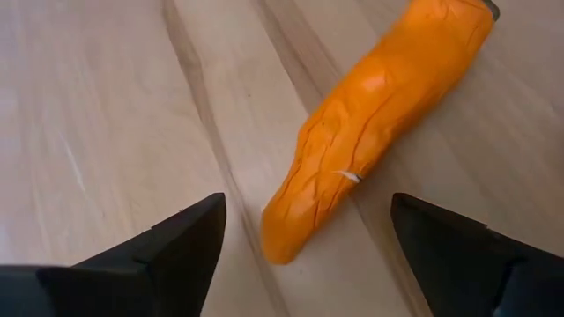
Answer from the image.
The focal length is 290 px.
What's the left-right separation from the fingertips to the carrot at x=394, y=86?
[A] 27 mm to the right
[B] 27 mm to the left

A

